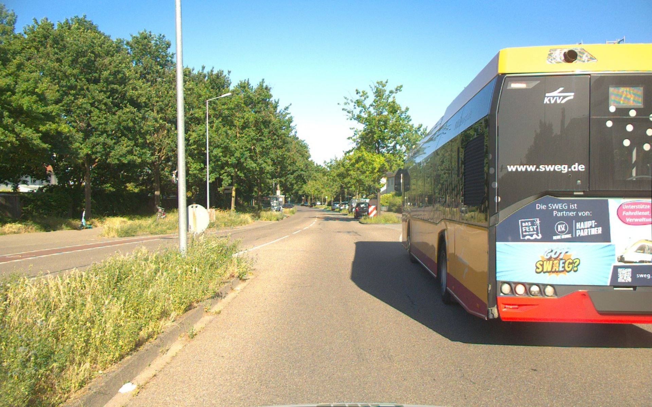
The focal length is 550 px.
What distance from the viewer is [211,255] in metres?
9.93

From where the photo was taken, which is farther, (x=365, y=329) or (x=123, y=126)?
(x=123, y=126)

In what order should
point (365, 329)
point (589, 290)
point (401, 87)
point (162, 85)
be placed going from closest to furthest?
point (589, 290) → point (365, 329) → point (401, 87) → point (162, 85)

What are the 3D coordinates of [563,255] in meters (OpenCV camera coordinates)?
(2.18, 0.50, 5.15)

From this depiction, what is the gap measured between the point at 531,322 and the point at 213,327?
3811 millimetres

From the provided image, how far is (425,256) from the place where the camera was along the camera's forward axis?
11.2m

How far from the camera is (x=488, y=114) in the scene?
5717 millimetres

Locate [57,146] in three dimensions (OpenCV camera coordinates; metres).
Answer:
(-14.65, -2.74, 29.38)

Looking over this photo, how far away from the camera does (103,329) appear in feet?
15.9

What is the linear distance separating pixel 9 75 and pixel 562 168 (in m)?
27.4

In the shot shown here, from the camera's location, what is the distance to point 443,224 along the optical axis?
879cm

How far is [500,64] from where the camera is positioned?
5.62m

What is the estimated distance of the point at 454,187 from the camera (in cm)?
771

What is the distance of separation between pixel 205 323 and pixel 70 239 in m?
24.1

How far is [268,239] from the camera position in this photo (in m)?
23.5

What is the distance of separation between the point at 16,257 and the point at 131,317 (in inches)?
604

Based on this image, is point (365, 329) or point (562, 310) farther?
point (365, 329)

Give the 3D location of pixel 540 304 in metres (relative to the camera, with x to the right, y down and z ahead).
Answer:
(1.98, 0.95, 5.20)

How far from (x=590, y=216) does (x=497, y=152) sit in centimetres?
103

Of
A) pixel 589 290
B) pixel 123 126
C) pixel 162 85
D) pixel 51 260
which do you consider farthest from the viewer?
pixel 162 85

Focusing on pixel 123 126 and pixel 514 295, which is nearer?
pixel 514 295

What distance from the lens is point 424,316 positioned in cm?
758

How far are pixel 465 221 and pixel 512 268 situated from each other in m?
1.80
